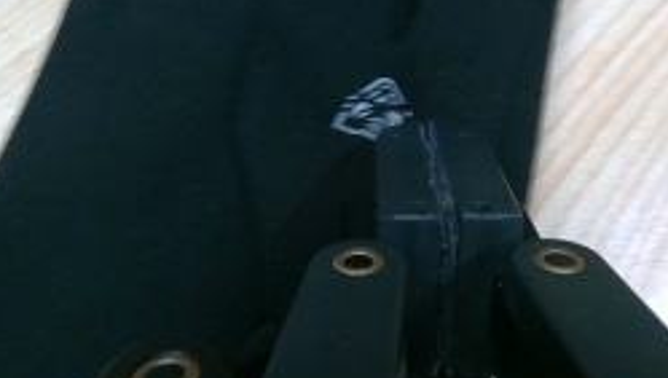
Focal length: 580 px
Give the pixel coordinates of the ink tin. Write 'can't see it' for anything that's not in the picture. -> can't see it
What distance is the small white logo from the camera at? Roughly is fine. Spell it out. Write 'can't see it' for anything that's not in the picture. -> eleven centimetres
